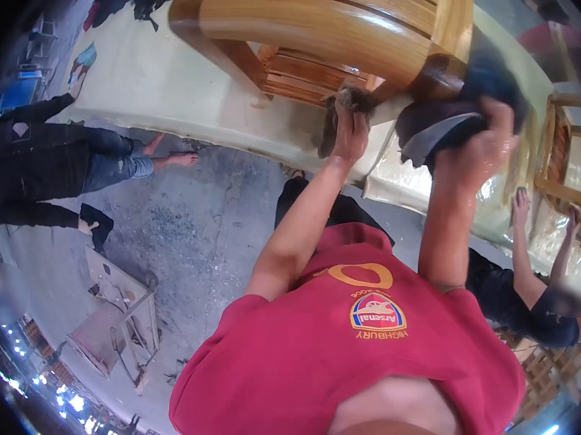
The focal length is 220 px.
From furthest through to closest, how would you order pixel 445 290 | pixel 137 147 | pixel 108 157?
1. pixel 137 147
2. pixel 108 157
3. pixel 445 290

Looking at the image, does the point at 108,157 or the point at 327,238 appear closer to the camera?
the point at 327,238

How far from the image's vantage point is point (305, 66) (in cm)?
41.8

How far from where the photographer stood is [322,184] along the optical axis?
15.09 inches

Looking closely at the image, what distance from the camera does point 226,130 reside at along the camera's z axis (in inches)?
24.23

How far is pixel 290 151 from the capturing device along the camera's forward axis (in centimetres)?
62.4

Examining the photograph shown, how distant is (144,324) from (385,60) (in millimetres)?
2592

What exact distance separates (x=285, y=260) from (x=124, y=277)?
2.162 metres

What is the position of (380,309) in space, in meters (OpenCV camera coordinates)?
(0.098, 0.101, 0.217)

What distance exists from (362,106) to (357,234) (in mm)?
296

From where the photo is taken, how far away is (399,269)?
0.324m

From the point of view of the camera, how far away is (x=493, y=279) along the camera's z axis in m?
0.643

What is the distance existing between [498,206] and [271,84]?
0.847 meters

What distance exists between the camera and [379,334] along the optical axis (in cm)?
18.0

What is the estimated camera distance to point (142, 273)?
1.776 metres

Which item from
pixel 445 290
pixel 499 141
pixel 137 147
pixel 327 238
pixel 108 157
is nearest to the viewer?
pixel 499 141

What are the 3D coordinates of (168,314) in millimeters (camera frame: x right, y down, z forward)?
(-1332, 1034, 1987)

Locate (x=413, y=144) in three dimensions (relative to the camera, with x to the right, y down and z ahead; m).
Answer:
(0.123, -0.074, 0.192)

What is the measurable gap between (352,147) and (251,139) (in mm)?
347

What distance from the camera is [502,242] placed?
2.153ft

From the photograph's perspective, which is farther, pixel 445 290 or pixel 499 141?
pixel 445 290

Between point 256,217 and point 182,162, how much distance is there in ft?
2.138
